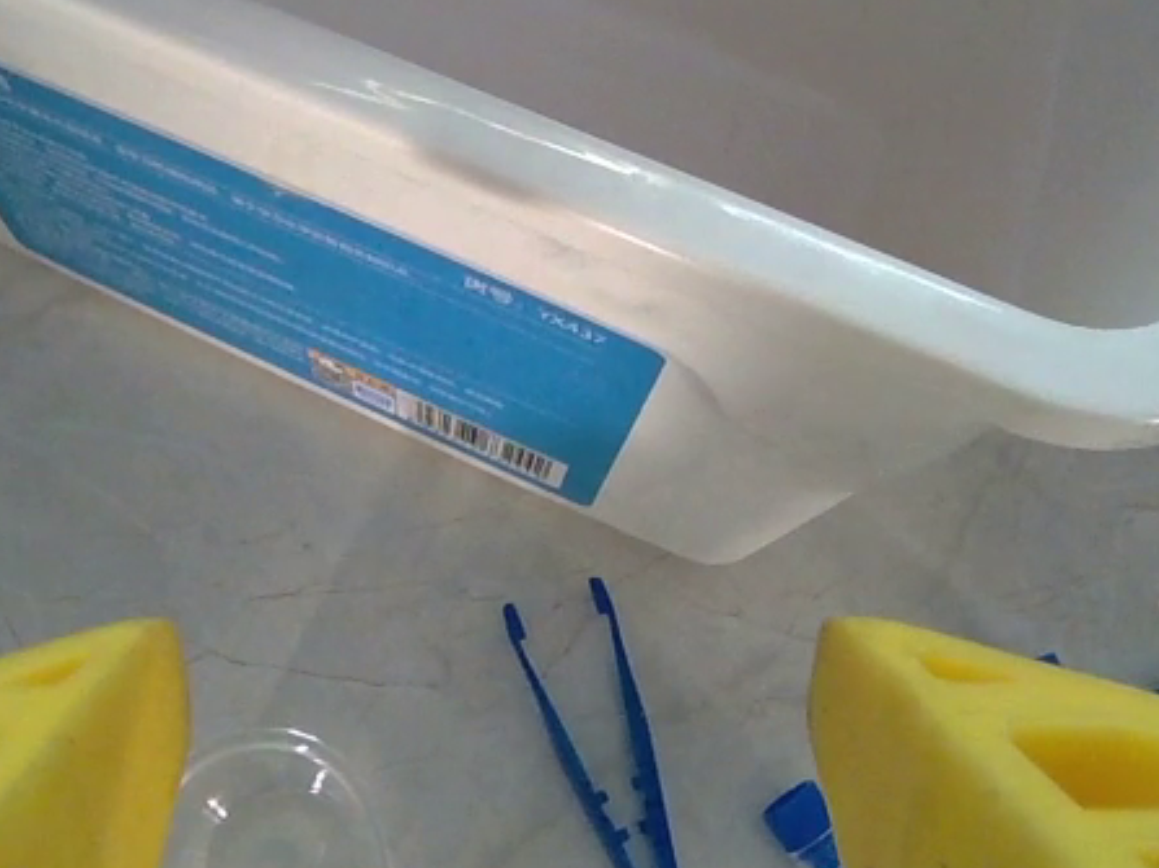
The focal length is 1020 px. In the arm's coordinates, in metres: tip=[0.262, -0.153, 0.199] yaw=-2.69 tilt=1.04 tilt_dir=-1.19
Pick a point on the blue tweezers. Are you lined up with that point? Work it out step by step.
Blue tweezers: at (639, 734)
Spot straight below the gripper: (411, 844)
Offset right in the picture: about 0.056 m
Offset up in the picture: about 0.024 m
Picture right, in the arm's axes = (cos(yaw), sin(yaw)) = (cos(-2.69), sin(-2.69)) = (-0.900, -0.436)
Picture up, in the arm's axes = (-sin(yaw), cos(yaw)) = (0.436, -0.900)
Move = offset right * picture right + offset up * picture up = 0.056 * (-0.900, -0.436) + 0.024 * (0.436, -0.900) = (-0.040, -0.046) m
New position = tip + move = (0.262, -0.153) + (-0.040, -0.046) = (0.222, -0.199) m
Distance to move = sqrt((-0.040)^2 + (-0.046)^2) = 0.061 m
Lined up (within 0.02 m)? 0.061 >= 0.02, so no
